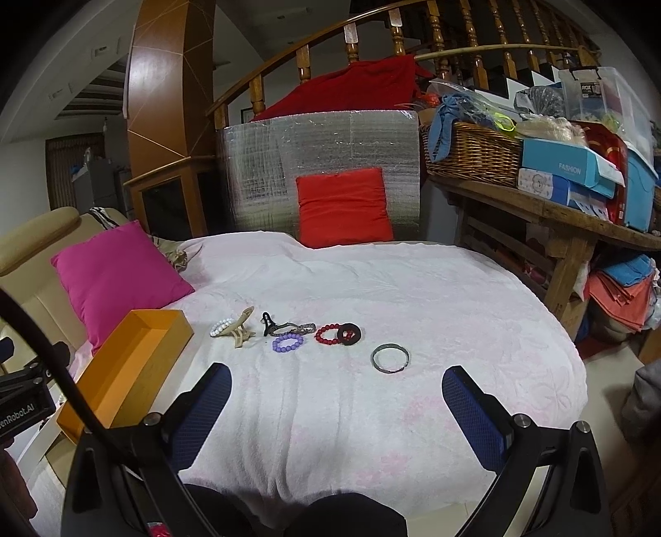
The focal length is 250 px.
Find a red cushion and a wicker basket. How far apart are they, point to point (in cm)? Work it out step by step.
Red cushion: at (341, 207), depth ≈ 104.8 cm
Wicker basket: at (485, 155), depth ≈ 66.7 cm
Gap across the image ≈ 50.4 cm
Depth gap = 104.8 - 66.7 = 38.1 cm
Total distance = √(gap across the image² + depth gap²) = √(50.4² + 38.1²) = 63.2 cm
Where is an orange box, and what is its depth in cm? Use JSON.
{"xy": [134, 383], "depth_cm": 30.0}
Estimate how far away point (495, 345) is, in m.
0.394
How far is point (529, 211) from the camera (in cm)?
46.5
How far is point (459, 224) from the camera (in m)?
1.217
